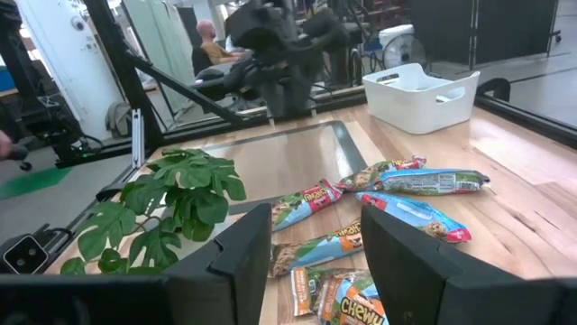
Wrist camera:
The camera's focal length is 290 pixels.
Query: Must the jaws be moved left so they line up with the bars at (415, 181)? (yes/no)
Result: no
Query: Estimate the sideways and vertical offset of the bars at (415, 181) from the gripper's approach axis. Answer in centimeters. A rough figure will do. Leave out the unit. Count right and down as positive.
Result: (14, 9)
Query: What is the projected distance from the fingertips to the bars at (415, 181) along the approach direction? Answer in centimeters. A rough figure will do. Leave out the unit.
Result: 23
